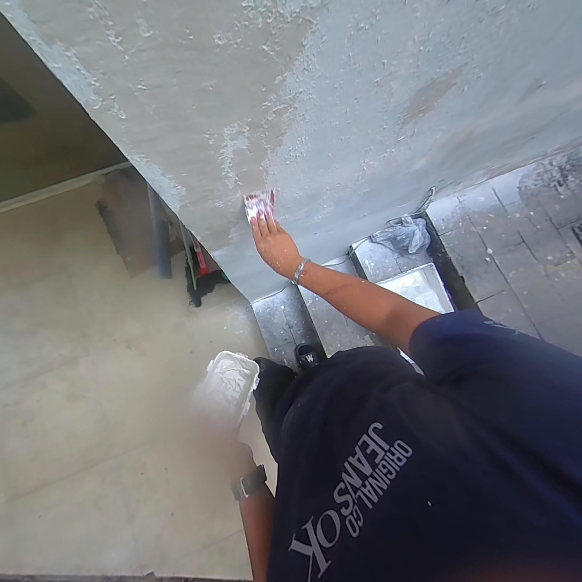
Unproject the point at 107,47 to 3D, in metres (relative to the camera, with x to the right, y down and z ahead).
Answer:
(-0.177, -0.235, 0.253)

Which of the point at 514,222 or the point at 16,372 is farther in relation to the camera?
the point at 16,372

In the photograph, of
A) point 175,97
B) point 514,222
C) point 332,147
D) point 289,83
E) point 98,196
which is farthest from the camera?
point 98,196

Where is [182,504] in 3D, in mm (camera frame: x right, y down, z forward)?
(-623, 1227, 1503)

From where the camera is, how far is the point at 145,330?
1.610 metres

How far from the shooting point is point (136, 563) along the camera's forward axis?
1417mm

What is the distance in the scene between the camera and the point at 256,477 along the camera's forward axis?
17.74 inches

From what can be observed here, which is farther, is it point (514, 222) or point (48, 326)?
point (48, 326)

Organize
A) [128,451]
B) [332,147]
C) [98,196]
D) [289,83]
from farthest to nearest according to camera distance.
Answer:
[98,196], [128,451], [332,147], [289,83]

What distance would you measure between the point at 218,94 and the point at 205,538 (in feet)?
6.676

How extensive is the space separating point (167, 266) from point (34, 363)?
0.976 m

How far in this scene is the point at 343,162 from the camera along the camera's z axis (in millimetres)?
586

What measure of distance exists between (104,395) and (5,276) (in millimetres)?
1031

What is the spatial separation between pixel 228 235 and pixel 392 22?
0.499 metres

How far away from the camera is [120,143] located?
344 mm

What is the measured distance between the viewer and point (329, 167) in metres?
0.587

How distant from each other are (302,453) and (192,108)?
464mm

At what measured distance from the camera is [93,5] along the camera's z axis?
0.735 feet

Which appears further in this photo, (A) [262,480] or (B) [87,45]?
(A) [262,480]

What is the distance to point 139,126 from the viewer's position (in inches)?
13.18

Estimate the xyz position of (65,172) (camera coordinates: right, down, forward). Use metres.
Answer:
(-1.473, -0.772, 1.710)

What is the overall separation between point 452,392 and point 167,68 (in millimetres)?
446

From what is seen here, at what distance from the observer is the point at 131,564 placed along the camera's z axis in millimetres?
1410
